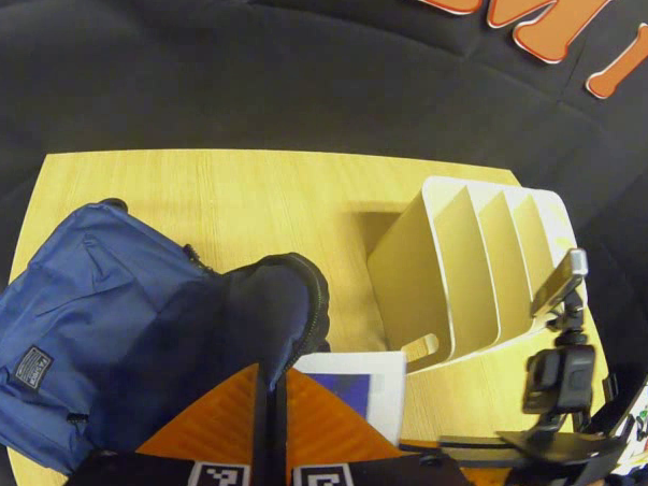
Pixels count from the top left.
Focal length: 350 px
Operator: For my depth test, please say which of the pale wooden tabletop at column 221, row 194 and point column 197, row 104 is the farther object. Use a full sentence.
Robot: Between point column 197, row 104 and the pale wooden tabletop at column 221, row 194, the one that lies farther from the camera is the pale wooden tabletop at column 221, row 194.
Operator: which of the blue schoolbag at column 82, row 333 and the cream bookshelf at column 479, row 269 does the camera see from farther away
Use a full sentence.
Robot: For the blue schoolbag at column 82, row 333 versus the cream bookshelf at column 479, row 269, the deeper object is the cream bookshelf.
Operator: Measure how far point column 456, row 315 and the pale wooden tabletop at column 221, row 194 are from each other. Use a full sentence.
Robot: Point column 456, row 315 and the pale wooden tabletop at column 221, row 194 sit about 0.421 meters from each other.
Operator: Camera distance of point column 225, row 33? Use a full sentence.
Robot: From the viewpoint of this photo, point column 225, row 33 is 0.339 meters away.
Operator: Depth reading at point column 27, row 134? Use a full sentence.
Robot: The distance between the lens and point column 27, row 134 is 0.368 meters.
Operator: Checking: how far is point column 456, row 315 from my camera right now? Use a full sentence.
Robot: The camera sees point column 456, row 315 at a depth of 0.463 meters.
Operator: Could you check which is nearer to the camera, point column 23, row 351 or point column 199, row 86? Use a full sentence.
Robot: For point column 23, row 351 versus point column 199, row 86, closer to the camera is point column 23, row 351.
